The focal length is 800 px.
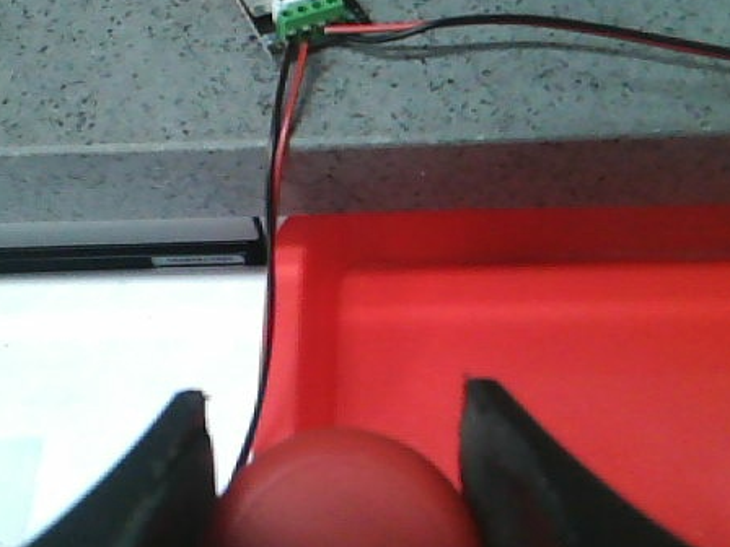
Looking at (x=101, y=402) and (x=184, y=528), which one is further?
(x=101, y=402)

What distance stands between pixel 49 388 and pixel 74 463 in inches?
1.29

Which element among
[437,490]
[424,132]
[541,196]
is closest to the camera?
[437,490]

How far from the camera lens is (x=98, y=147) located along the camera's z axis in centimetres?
24.3

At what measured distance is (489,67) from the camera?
250 millimetres

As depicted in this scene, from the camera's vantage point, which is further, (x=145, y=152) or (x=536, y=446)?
(x=145, y=152)

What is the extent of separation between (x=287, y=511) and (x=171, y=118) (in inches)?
6.89

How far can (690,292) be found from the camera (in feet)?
1.02

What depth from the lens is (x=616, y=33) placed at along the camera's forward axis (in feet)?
0.81

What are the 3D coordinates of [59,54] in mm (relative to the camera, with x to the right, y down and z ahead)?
(-103, -74, 263)

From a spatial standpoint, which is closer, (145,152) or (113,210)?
(145,152)

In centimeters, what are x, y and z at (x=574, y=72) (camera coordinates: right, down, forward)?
(6.4, -6.2, 24.7)

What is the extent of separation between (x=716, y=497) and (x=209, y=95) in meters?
0.21

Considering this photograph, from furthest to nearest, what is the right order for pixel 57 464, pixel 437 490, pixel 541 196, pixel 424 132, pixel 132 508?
pixel 57 464
pixel 541 196
pixel 424 132
pixel 437 490
pixel 132 508

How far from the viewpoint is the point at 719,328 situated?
0.30 m

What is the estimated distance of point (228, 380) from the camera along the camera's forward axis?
0.31 meters

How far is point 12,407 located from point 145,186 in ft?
0.37

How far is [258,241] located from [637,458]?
0.537 feet

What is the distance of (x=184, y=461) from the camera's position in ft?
0.30

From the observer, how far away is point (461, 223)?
0.967 feet

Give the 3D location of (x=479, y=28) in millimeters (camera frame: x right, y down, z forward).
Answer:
(37, -79, 258)

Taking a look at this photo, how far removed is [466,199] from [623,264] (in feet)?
0.29

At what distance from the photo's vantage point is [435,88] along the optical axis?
24.7 centimetres
